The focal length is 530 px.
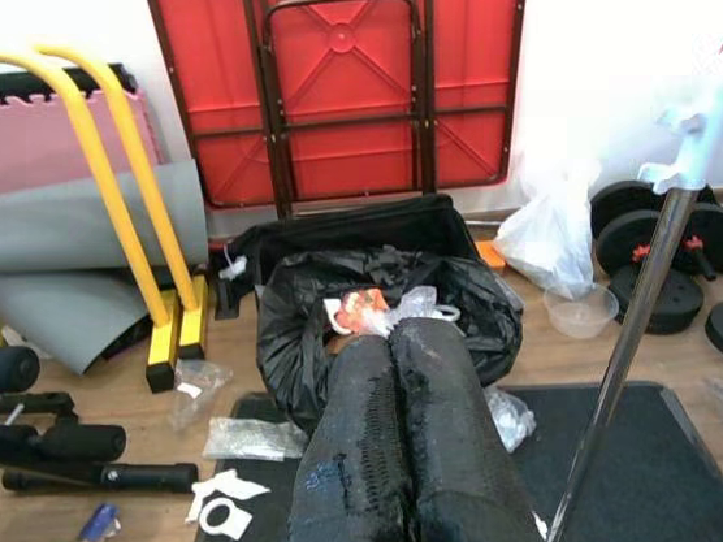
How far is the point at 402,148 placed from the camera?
1412 millimetres

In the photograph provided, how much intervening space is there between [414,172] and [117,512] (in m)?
1.054

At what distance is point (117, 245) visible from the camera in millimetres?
1223

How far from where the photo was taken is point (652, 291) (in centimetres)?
47.1

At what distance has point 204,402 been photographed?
1170mm

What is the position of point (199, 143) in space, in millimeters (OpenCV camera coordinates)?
(-424, -335, 1373)

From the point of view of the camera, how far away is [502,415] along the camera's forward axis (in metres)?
1.013

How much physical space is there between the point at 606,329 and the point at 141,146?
1.160 metres

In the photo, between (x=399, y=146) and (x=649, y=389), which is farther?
(x=399, y=146)

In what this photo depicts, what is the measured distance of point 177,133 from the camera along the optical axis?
1.419 m

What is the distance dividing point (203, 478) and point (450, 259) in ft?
2.188

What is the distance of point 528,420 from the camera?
3.309 ft

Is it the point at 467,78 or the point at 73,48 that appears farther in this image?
the point at 467,78

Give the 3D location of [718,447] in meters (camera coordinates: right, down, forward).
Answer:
(0.687, 0.340, 0.999)

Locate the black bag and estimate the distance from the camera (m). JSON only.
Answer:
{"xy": [392, 296], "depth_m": 1.142}

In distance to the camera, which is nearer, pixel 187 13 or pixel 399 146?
pixel 187 13

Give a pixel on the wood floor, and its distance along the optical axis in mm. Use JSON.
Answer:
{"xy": [151, 523], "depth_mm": 977}

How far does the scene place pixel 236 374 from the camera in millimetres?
1256

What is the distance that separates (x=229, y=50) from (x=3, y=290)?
76.1 cm
